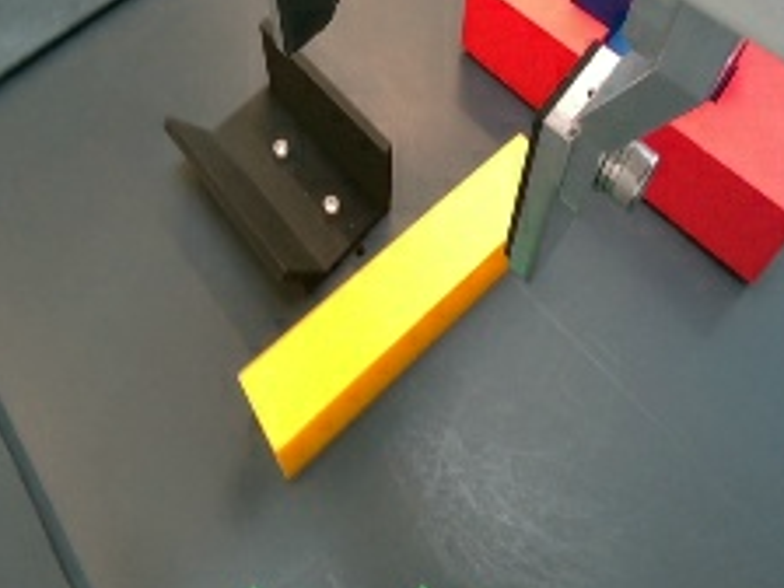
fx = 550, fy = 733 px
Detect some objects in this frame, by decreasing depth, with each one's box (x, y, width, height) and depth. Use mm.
black metal bracket: [164, 24, 228, 263]; 363 mm
yellow rectangular block: [238, 136, 290, 340]; 275 mm

